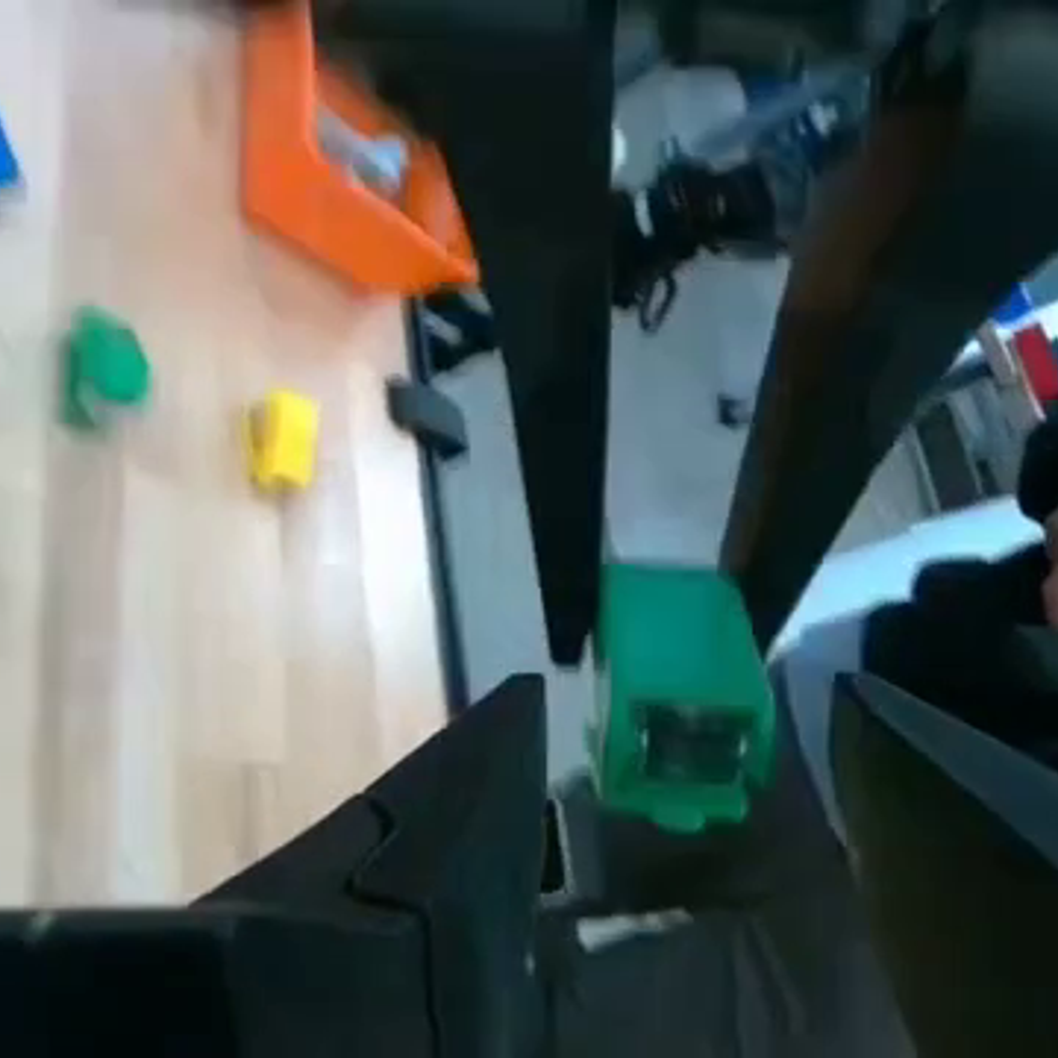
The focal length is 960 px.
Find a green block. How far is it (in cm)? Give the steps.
Location: (683, 736)
Endpoints: (600, 694), (770, 703)
Apparent span = sqrt((770 - 600)**2 + (703 - 694)**2) = 170 px
True span ~ 1.8 cm
Depth = focal length * true span / apparent span = 960 * 1.8 / 170 = 10.2 cm
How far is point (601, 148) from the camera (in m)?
0.09
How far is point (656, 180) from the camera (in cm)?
72.1
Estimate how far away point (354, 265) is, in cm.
46.1
